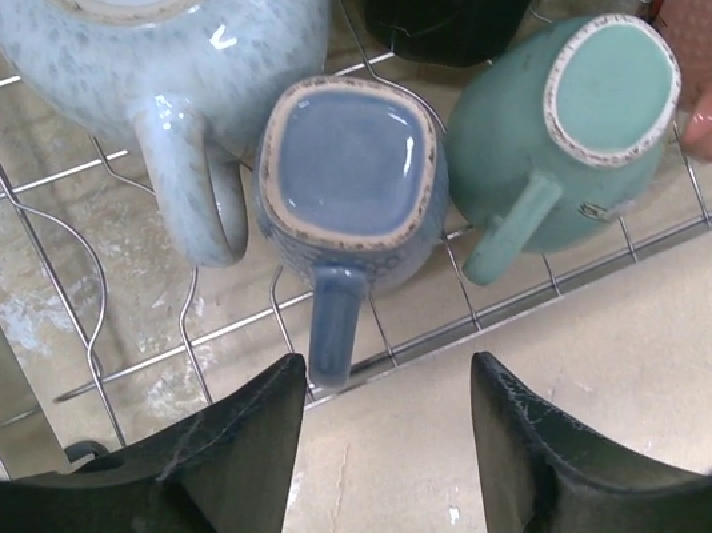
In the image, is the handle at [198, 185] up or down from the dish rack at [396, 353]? up
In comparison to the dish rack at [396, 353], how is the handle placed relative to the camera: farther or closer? closer
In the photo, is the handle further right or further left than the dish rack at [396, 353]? left
